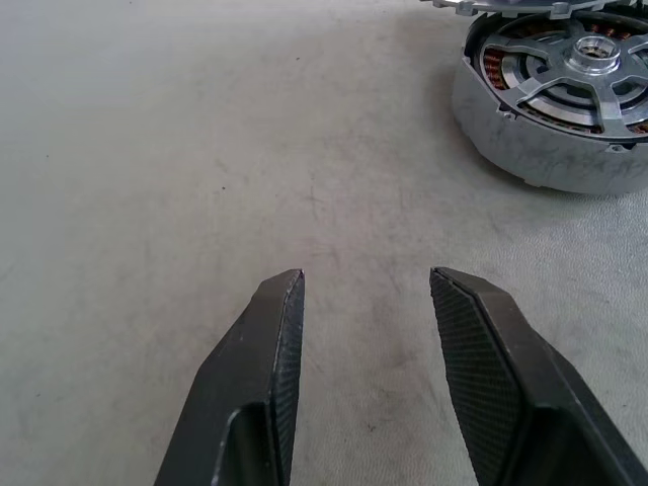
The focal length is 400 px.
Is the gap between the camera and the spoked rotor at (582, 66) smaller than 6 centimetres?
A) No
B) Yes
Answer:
A
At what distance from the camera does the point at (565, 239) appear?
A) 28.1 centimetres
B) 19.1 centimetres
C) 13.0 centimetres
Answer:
C
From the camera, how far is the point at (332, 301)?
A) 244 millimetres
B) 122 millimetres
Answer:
B
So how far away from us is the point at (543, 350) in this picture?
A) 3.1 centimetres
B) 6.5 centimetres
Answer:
B
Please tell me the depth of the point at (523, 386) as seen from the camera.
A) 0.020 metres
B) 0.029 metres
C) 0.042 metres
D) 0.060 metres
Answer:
D
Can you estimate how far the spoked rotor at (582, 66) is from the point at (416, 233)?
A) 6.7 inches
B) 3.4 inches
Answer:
B
